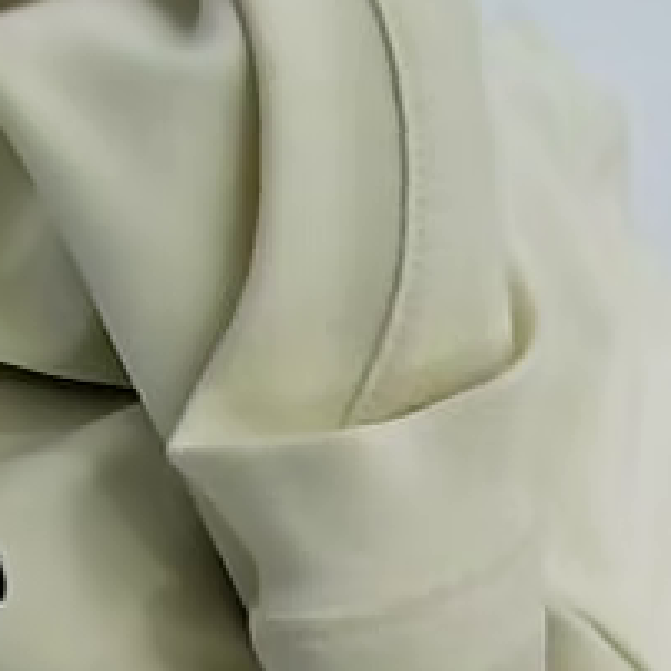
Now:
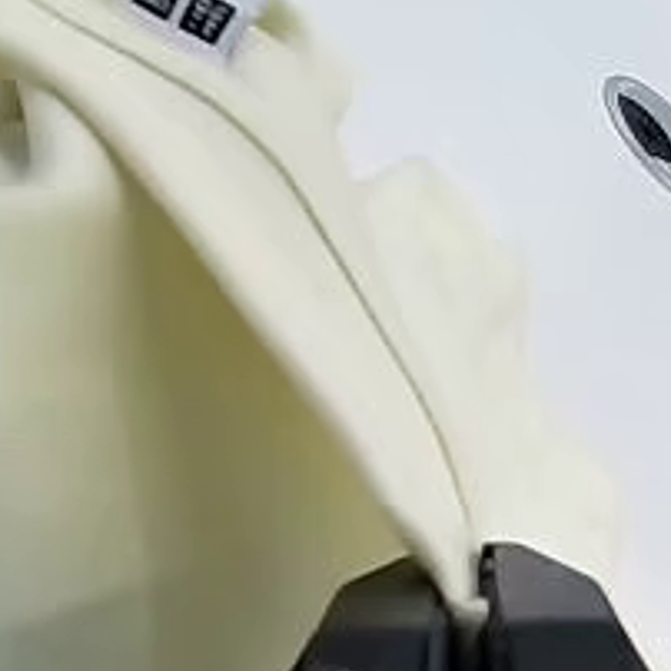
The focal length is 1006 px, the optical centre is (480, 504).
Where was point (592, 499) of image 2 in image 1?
out of view
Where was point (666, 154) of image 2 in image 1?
out of view
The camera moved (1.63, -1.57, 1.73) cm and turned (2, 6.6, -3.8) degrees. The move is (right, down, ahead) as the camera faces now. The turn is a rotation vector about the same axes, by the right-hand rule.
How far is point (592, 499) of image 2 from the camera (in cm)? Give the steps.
Match in image 1: out of view, so can't triangulate
Depth by eye ≈ 22.7 cm
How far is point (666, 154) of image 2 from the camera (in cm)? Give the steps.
Match in image 1: out of view, so can't triangulate
Depth by eye ≈ 36.7 cm
